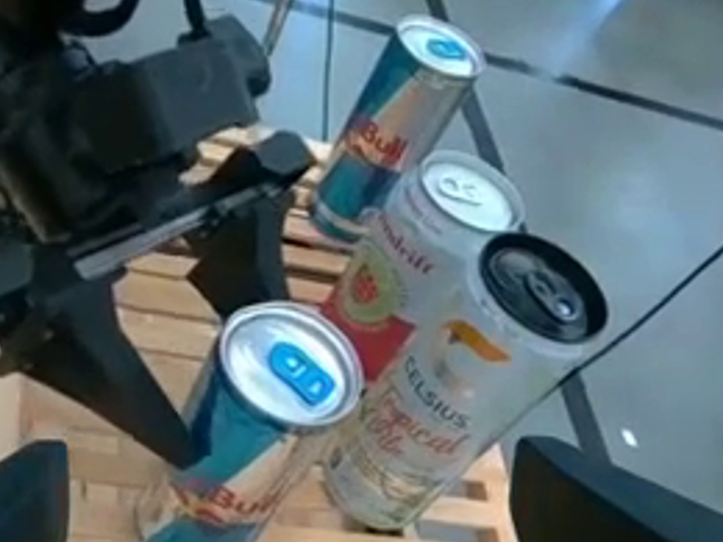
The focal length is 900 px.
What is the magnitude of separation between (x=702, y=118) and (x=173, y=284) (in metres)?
3.267

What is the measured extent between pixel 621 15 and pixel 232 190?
147.67 inches

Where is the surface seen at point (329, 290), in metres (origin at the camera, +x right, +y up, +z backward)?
(-0.021, -0.012, -0.544)

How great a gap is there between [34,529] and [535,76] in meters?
3.196

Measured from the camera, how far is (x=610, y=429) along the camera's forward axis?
2.132 metres

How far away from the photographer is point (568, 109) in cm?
309.7

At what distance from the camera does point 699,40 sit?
395.6cm

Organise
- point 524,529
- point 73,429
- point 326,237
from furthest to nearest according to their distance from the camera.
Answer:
point 326,237
point 73,429
point 524,529

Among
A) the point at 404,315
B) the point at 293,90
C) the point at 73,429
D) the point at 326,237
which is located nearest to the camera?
the point at 73,429

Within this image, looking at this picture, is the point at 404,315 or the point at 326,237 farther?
the point at 326,237

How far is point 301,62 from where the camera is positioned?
2.613 metres

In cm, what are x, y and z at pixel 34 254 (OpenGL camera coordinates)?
(-10.9, 0.6, -28.7)

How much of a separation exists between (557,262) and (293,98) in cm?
216.5

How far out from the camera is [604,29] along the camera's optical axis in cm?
365.4

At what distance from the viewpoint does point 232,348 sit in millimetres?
302

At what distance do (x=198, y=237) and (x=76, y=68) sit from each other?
88mm

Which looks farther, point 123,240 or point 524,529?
point 123,240

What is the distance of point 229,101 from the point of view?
306 millimetres

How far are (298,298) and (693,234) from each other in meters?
2.551

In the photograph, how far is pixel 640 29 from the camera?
3796 mm

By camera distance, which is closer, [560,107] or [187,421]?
[187,421]

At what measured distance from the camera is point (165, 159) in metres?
0.315

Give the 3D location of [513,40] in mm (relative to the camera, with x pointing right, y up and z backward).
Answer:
(504, 795, -3285)
